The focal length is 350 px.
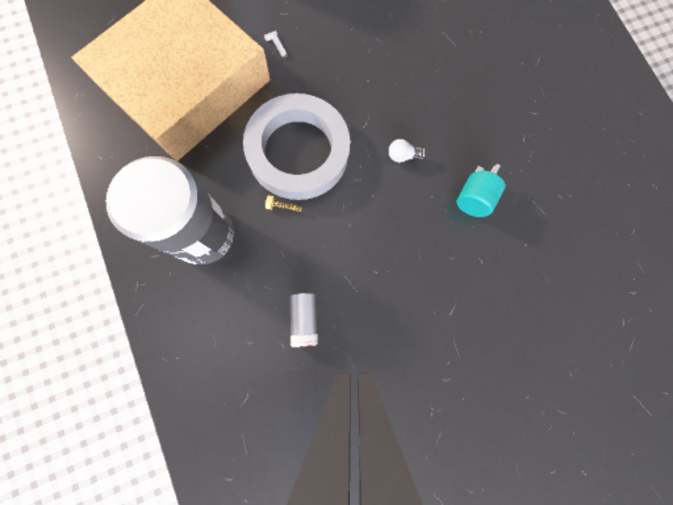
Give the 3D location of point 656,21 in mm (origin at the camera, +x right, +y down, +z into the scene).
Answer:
(1340, -966, 1470)

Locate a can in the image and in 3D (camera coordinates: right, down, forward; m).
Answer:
(168, 211), at (-0.122, -0.030, 0.255)

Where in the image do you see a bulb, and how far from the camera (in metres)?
[404, 151], 0.381 metres

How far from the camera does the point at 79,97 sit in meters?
0.399

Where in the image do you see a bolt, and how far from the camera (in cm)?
[274,203], 37.7 cm

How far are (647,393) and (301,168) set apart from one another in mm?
438

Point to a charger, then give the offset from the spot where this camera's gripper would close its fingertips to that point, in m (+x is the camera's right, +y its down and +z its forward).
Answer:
(481, 192), offset (0.141, -0.099, 0.253)

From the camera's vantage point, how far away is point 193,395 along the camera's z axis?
0.347 m

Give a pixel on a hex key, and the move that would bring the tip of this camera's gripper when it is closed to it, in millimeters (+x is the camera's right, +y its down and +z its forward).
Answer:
(276,42), offset (-76, -287, 315)

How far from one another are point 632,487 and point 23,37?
205.4 cm

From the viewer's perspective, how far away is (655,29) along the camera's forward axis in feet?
4.797

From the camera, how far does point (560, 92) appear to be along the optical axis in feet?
1.408

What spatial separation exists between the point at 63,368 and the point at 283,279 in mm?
1153

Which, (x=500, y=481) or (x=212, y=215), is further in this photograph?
(x=500, y=481)

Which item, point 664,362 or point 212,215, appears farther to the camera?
point 664,362

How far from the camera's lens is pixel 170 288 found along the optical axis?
365mm

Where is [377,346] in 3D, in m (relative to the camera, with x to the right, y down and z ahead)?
(0.043, 0.097, 0.363)

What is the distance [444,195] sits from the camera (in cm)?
39.8

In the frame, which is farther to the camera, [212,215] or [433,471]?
[433,471]

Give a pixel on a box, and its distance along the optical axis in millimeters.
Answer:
(176, 69), 356 millimeters

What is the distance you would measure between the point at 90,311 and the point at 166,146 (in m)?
1.060

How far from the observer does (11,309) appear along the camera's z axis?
114.2 cm

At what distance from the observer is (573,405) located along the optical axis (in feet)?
1.186
